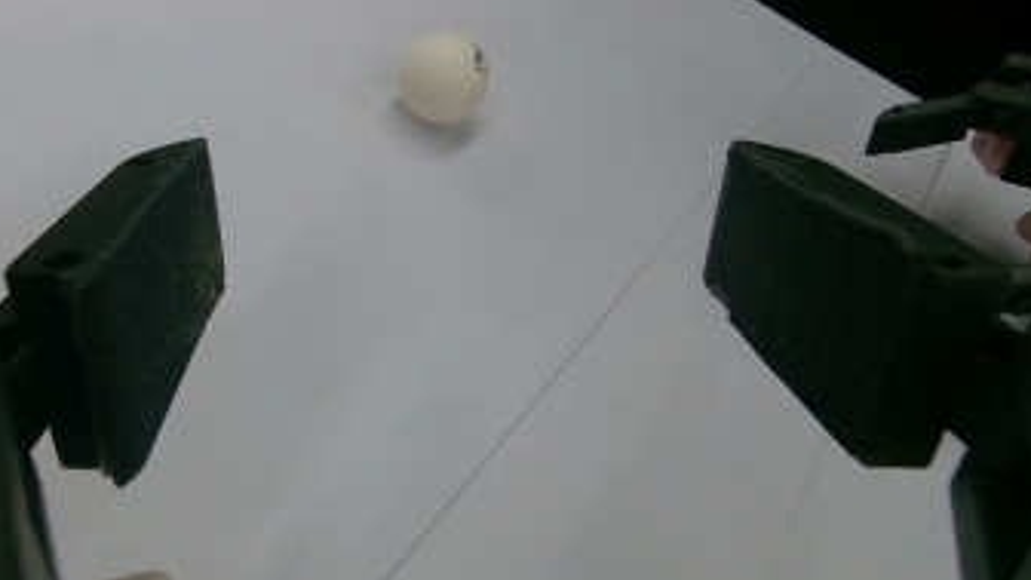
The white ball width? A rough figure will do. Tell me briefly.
It measures about 36mm.
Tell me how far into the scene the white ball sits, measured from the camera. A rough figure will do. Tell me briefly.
Somewhere near 276mm.
